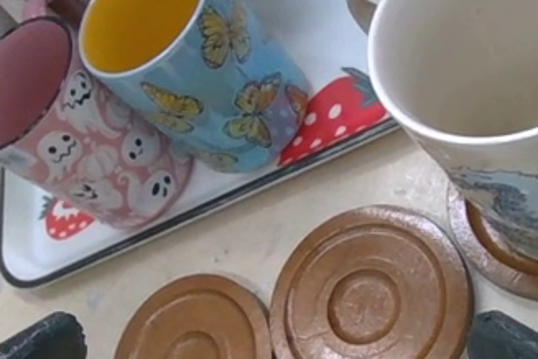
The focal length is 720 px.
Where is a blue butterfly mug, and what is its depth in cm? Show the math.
Location: (180, 51)
Edges: (149, 117), (246, 7)
Size in the image = sqrt((246 - 149)**2 + (117 - 7)**2) = 147 px
True size ~ 7.6 cm
Depth = focal length * true size / size in the image = 720 * 7.6 / 147 = 37.2 cm
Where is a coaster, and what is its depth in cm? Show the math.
Location: (374, 290)
Edges: (272, 310), (471, 310)
Size in the image = 471 - 272 = 199 px
True size ~ 10.7 cm
Depth = focal length * true size / size in the image = 720 * 10.7 / 199 = 38.7 cm
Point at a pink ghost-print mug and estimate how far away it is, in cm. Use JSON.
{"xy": [50, 124], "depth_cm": 37.5}
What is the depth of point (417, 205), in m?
0.38
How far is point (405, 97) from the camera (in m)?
0.25
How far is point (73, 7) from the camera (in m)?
0.44
